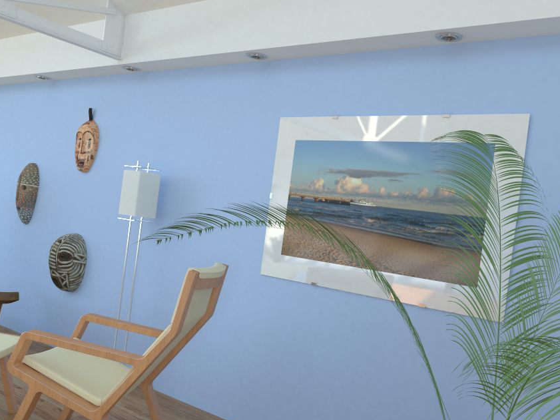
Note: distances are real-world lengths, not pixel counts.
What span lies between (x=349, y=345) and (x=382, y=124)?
3.82 ft

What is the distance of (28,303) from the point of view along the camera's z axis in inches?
198

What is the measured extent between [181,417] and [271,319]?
81 centimetres

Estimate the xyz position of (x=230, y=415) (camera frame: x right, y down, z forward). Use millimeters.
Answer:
(-297, 1238, 3536)

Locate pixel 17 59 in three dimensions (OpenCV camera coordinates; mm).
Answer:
(-2261, -1296, 5125)

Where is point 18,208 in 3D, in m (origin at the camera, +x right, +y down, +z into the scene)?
(-2.27, -0.01, 5.14)

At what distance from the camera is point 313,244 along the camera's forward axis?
129 inches

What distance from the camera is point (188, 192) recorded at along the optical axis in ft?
12.9

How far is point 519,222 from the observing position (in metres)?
2.62

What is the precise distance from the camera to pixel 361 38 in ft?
9.81

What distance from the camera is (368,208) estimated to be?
308cm

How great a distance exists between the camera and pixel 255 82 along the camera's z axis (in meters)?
3.67

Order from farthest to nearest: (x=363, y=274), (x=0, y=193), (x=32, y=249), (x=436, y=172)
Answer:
(x=0, y=193) → (x=32, y=249) → (x=363, y=274) → (x=436, y=172)

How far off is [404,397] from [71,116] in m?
3.52

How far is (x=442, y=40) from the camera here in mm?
2836

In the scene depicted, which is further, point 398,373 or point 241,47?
point 241,47

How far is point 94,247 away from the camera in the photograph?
14.9 feet

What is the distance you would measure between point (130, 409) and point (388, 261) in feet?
5.96

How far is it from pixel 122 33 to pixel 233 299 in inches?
81.2

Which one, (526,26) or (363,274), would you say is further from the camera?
(363,274)

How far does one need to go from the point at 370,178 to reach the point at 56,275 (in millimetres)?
2710

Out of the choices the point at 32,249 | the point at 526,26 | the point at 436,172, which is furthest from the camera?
the point at 32,249

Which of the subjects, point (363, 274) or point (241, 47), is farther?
point (241, 47)
